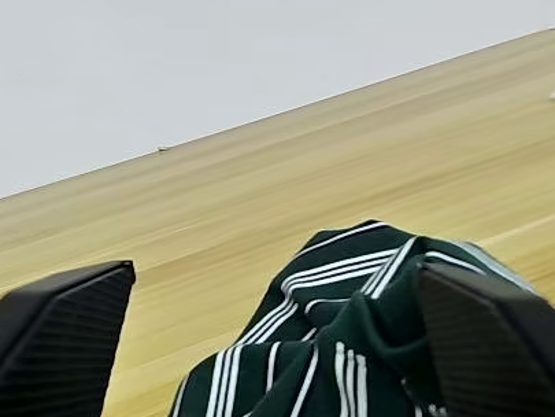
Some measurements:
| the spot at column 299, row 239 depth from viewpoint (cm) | 32.3 |
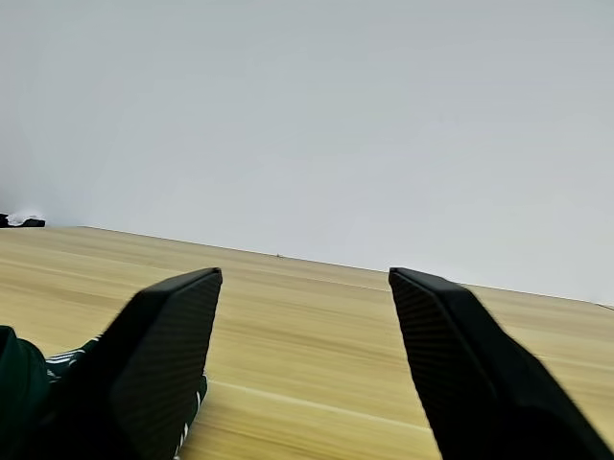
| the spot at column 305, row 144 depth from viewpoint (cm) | 68.9 |
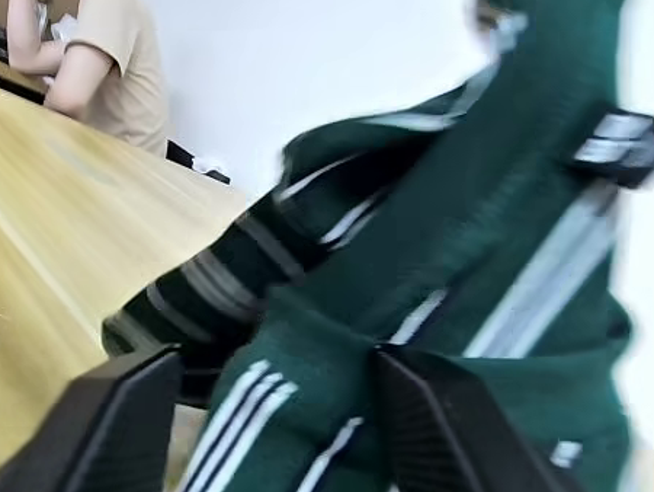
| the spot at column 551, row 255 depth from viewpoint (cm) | 11.8 |
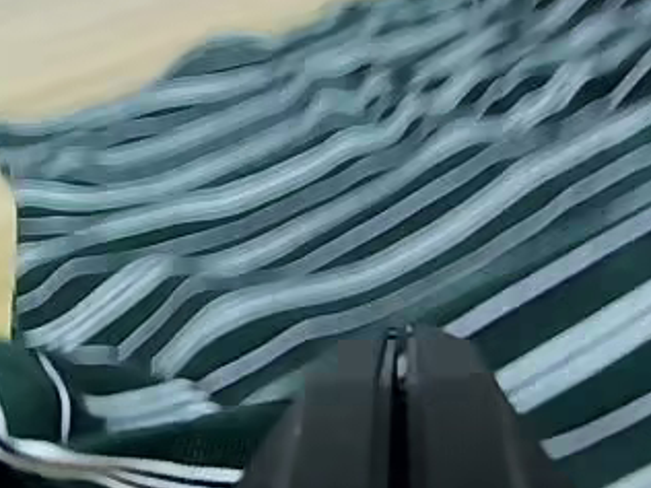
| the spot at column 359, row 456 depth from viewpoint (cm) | 6.7 |
